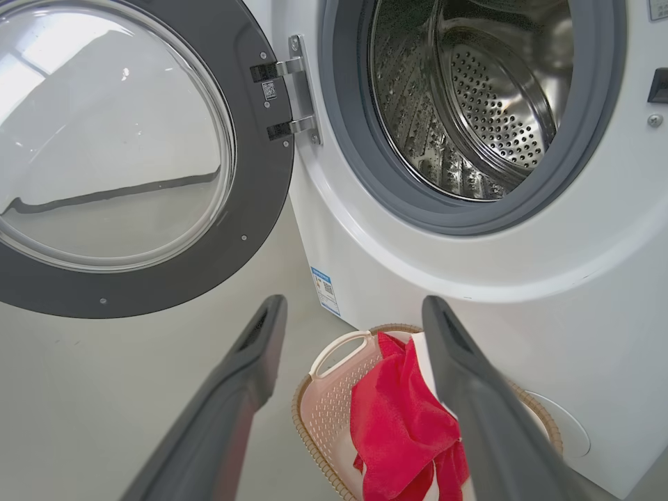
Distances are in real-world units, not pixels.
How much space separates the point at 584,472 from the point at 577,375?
6.60 inches

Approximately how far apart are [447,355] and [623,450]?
44.3 centimetres

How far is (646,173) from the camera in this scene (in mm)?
243

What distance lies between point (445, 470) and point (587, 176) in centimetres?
34.7

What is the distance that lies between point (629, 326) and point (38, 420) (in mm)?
998

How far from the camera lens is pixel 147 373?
0.754 meters

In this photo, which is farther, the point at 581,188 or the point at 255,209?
the point at 255,209

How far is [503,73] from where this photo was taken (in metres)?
0.591

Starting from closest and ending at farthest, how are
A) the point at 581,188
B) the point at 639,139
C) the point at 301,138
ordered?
the point at 639,139
the point at 581,188
the point at 301,138

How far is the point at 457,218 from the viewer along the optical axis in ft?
1.317

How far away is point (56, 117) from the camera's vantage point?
37.9cm

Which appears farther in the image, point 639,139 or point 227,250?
point 227,250

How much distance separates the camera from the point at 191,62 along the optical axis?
0.417 m

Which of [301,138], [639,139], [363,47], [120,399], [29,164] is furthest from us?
[120,399]

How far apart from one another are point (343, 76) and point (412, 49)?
0.708 feet

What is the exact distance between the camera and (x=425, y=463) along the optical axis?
13.55 inches

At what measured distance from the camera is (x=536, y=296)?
0.348 metres

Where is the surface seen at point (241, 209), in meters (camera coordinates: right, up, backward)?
(-0.139, 0.062, -0.519)

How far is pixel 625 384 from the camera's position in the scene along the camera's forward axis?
0.315 metres

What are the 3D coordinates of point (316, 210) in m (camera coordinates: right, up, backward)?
(-0.031, 0.072, -0.608)

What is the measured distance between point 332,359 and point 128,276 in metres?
0.314

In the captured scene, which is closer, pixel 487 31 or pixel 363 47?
pixel 363 47

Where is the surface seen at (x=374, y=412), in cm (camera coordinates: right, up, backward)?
(5.0, -19.8, -41.4)
